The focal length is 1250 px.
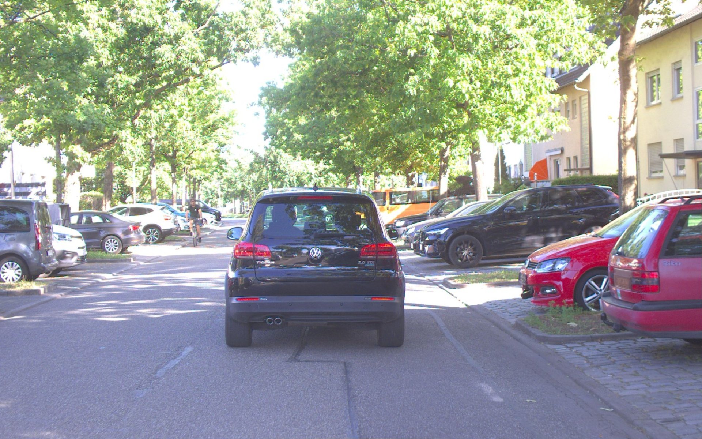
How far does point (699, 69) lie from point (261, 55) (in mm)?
15870

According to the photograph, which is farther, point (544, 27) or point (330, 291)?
point (544, 27)

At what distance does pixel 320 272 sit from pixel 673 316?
127 inches

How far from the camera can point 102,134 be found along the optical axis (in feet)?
125

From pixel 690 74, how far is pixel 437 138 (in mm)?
9921

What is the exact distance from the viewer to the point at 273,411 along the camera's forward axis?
31.3 ft

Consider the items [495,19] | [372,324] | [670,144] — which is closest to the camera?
[372,324]

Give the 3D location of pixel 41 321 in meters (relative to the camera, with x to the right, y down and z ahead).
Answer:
(-4.66, 1.60, 19.01)

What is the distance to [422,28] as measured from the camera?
37956 millimetres

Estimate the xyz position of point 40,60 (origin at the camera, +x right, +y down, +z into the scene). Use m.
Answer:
(-6.11, -3.05, 24.87)

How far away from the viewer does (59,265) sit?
85.7 ft

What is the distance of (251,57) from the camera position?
43.7 meters

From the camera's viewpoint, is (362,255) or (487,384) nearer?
(487,384)

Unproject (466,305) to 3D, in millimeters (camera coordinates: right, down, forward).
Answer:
(1820, 1384, 19337)

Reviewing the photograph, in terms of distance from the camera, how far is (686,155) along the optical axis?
42755mm

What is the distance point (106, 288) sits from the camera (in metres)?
26.5

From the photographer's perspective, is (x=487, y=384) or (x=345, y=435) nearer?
(x=345, y=435)

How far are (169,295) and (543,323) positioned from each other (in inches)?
359

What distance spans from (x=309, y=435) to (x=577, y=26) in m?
31.8

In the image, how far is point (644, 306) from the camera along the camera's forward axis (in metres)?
11.2

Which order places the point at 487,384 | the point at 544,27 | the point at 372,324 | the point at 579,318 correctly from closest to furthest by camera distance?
the point at 487,384
the point at 372,324
the point at 579,318
the point at 544,27

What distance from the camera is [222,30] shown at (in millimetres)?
43598

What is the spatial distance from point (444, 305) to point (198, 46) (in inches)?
944
